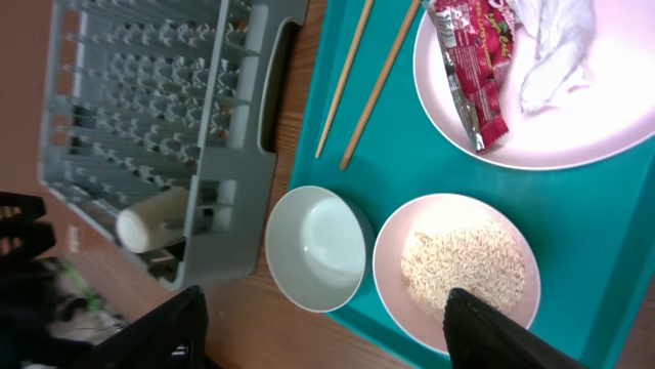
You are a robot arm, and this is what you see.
1. How far is it from the fingertips to the bowl at (x=319, y=239)?
roughly 27.1 cm
2. Q: in the gripper's frame, how should the end effector translate to align with the white plate at (x=567, y=137)?
17.5 cm right, then 0.2 cm up
3. What is the projected distance from the fingertips to the white plate at (x=567, y=137) along the approach direction?
roughly 16.0 cm
